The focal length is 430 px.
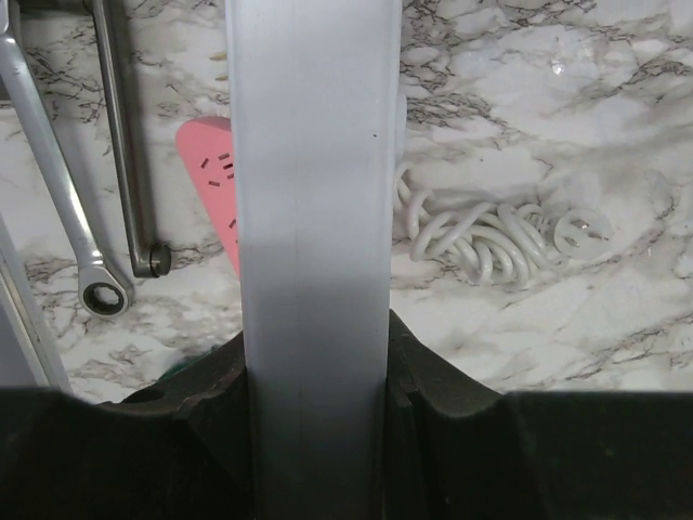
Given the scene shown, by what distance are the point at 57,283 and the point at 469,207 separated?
12.55 inches

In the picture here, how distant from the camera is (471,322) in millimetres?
343

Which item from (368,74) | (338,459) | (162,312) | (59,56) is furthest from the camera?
(162,312)

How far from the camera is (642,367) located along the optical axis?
361 millimetres

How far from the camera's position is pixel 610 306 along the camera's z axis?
34.1 centimetres

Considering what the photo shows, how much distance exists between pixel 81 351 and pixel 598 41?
1.468ft

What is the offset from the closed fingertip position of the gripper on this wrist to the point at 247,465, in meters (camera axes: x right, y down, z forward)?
(-0.016, 0.025, -0.057)

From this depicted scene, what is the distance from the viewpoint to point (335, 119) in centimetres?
7.1

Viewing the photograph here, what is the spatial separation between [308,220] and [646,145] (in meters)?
0.33

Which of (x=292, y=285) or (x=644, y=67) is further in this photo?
(x=644, y=67)

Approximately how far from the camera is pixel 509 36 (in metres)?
0.28

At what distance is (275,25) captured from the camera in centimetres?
6.7

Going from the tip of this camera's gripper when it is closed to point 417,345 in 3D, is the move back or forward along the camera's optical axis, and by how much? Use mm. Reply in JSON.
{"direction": "back", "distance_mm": 45}

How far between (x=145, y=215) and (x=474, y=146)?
0.774 feet

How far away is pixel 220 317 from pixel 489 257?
0.21 meters

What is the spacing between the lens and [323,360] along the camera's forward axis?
8.4cm

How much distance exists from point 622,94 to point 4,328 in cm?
49.7

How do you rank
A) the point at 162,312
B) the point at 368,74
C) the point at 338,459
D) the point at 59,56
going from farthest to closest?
the point at 162,312 > the point at 59,56 > the point at 338,459 > the point at 368,74

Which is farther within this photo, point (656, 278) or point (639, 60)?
point (656, 278)

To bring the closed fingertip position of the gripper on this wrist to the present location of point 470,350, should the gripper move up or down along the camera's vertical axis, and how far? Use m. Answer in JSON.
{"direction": "down", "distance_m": 0.052}

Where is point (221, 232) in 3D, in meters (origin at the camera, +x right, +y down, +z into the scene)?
(-0.086, -0.022, 0.284)

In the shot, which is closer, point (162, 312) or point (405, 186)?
point (405, 186)

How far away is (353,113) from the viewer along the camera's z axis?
7.1 cm

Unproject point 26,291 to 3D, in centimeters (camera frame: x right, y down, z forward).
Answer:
(-25.1, 2.1, 32.6)

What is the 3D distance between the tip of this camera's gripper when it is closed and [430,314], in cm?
20.5

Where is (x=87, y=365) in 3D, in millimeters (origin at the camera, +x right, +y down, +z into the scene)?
(-217, 83, 348)

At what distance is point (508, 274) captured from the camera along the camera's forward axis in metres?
0.29
